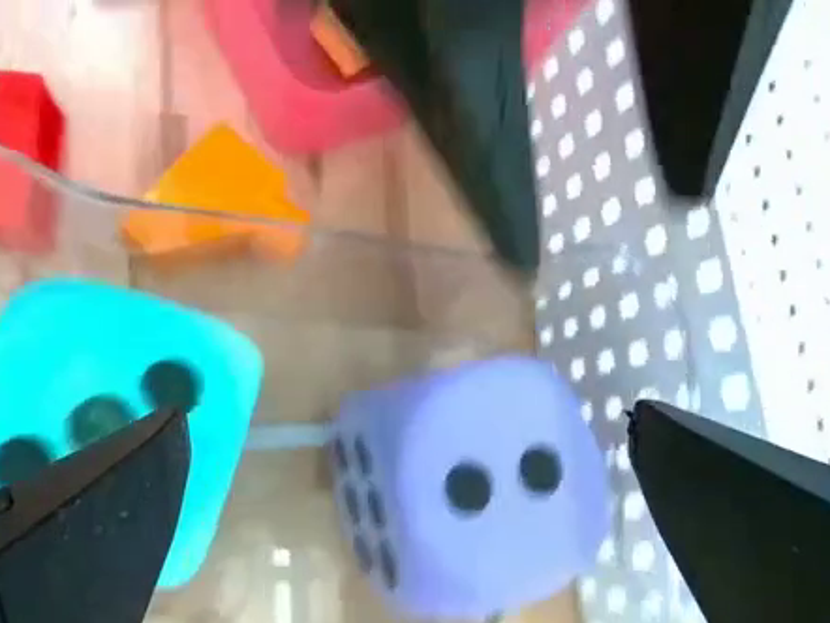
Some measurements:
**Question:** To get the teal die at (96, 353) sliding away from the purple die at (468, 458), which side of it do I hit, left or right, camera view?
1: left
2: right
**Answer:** 2

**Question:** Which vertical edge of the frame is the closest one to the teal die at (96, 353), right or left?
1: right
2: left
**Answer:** 2

